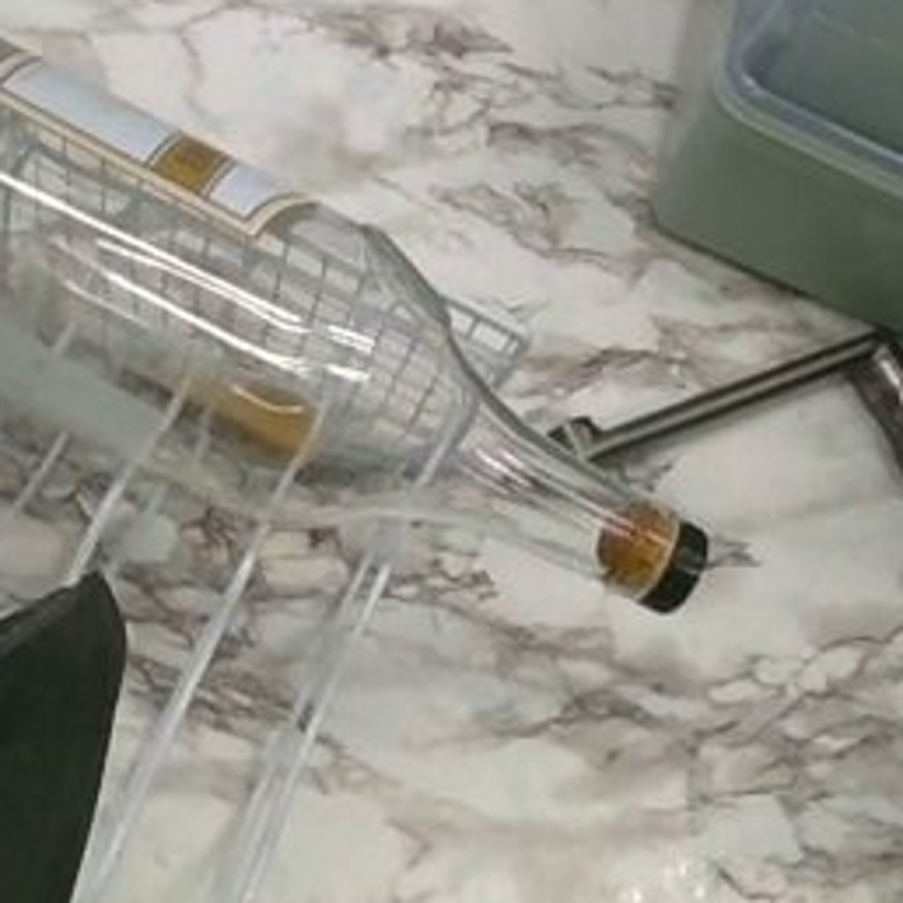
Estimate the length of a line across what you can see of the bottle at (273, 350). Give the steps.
True size ≈ 8.7 cm
Edges: (199, 491), (342, 219)
Apparent size = √((342 − 199)² + (491 − 219)²) = 307 px
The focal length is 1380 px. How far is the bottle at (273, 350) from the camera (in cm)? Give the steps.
Depth = focal length × true size / apparent size = 1380 × 8.7 / 307 = 39.1 cm
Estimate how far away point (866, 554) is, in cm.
62.7
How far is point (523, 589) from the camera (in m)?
0.56
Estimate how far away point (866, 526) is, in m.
0.63
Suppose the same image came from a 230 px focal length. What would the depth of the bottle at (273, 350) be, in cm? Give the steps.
Depth = focal length × true size / apparent size = 230 × 8.7 / 307 = 6.5 cm
